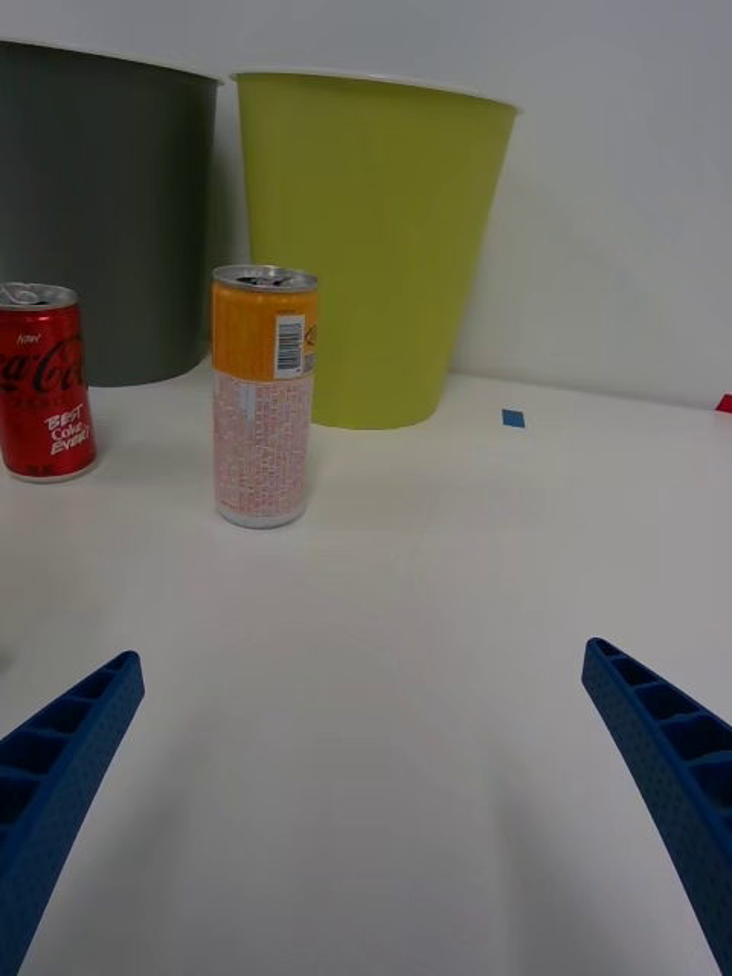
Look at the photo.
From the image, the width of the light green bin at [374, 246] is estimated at 7 in.
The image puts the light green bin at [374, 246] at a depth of 16 in.
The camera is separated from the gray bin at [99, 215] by 17 in.
